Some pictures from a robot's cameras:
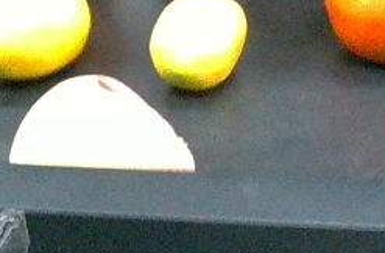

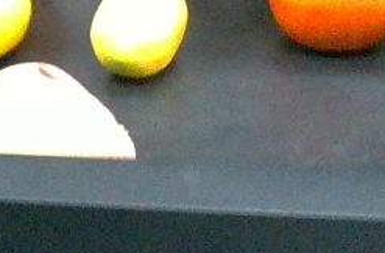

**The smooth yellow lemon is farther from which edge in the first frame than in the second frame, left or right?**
left

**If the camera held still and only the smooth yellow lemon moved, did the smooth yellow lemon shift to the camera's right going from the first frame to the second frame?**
no

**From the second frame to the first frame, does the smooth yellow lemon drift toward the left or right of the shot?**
right

